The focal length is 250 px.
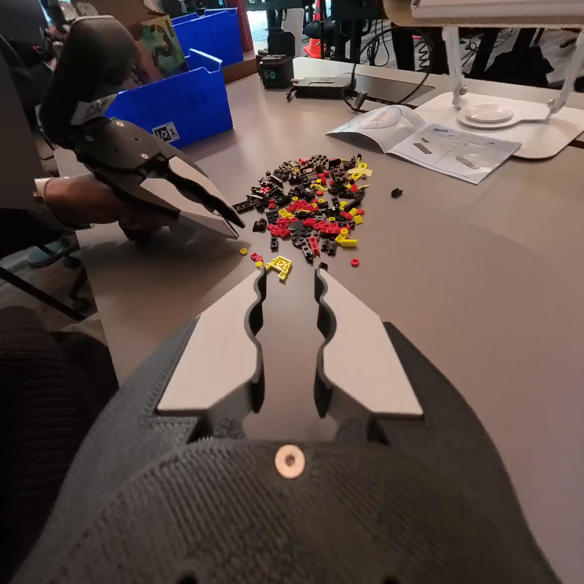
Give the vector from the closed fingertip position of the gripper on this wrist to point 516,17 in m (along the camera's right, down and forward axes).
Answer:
(0.228, -0.264, 0.096)

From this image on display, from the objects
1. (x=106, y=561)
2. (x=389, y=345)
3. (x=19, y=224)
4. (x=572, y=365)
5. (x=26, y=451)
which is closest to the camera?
(x=106, y=561)

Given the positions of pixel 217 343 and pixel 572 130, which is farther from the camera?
pixel 572 130

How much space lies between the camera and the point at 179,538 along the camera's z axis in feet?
0.13

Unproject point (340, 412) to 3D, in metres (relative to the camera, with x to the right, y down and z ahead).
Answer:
(0.014, 0.035, 0.072)

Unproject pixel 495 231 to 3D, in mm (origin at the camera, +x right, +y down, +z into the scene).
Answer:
(209, -62, 252)

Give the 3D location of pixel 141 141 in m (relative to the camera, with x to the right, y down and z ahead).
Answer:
(-0.152, -0.152, 0.247)

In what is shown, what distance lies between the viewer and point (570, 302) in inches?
7.79

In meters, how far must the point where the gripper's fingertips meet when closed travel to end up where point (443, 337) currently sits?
0.14

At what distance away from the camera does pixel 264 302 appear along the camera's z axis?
24.0cm

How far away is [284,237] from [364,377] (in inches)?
9.44

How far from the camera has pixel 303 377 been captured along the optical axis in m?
0.19

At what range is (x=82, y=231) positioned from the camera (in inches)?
14.21

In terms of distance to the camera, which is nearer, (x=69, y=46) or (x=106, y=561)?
(x=106, y=561)

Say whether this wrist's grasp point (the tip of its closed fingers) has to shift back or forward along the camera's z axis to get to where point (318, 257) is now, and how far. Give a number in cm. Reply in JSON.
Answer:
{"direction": "forward", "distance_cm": 11.3}

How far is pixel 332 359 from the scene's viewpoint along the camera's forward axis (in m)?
0.08

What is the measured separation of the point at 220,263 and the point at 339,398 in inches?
9.45

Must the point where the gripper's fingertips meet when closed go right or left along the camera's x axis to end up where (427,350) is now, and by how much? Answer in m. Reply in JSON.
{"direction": "right", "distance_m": 0.106}

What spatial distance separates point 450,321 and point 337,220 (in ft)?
0.53

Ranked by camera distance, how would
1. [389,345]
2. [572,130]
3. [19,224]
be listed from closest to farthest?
[389,345] → [19,224] → [572,130]

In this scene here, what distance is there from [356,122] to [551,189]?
11.25 inches

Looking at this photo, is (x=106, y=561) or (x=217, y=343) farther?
(x=217, y=343)

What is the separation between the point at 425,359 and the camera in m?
0.08

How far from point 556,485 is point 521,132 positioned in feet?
1.42

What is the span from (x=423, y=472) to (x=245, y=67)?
3.250 feet

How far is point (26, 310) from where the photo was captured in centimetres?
22.9

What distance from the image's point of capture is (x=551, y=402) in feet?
0.53
